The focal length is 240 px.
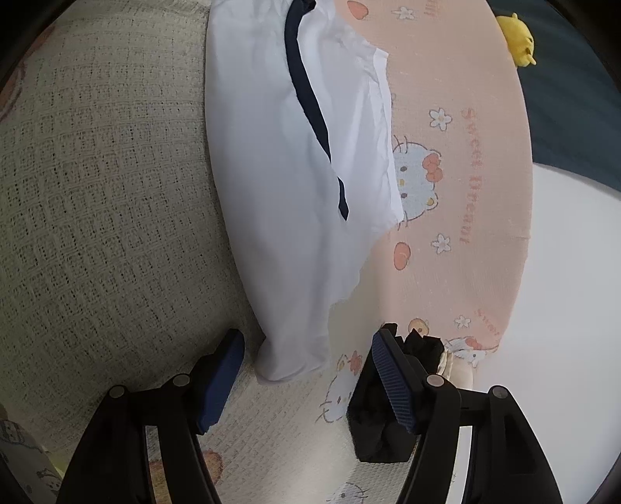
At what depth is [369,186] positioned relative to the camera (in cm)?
31.6

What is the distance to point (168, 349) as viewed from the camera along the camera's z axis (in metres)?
0.080

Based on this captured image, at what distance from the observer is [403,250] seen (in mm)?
544

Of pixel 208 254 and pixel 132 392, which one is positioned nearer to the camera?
pixel 132 392

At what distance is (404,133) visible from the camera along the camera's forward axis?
1.374 ft

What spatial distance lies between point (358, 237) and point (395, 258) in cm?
29.6

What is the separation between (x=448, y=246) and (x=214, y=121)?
1.950ft

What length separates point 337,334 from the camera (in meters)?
0.242

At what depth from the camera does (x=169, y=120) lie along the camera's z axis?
0.070 meters

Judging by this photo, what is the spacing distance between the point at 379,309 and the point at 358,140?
0.950ft

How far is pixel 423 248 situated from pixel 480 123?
35.5 centimetres

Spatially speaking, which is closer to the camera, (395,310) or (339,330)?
(339,330)

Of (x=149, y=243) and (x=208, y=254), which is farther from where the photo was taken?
(x=208, y=254)

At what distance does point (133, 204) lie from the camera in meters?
0.065

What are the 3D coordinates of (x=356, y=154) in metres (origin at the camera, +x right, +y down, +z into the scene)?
(0.058, -0.137, 0.266)

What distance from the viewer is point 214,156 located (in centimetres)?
9.2

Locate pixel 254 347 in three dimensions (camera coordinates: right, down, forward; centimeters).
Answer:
(-3.1, 4.7, 12.7)

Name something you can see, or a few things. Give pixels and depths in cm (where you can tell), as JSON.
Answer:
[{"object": "cream waffle-weave blanket", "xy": [97, 202]}, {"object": "pink sheet", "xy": [473, 174], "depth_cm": 43.4}, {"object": "white garment", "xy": [280, 186]}, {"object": "yellow plush toy", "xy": [518, 33]}]
